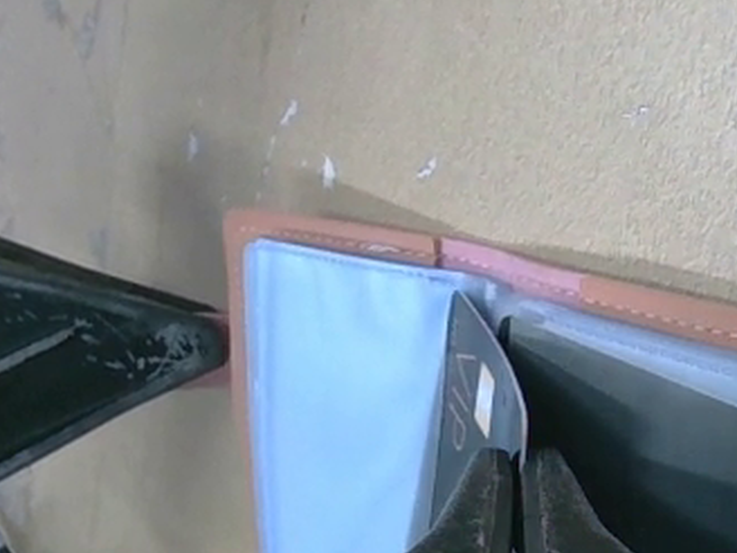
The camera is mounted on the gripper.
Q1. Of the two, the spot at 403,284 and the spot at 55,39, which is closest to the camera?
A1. the spot at 403,284

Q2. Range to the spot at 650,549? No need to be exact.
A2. about 139 mm

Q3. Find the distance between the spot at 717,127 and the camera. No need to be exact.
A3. about 137 mm

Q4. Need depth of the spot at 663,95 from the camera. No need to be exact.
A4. about 145 mm

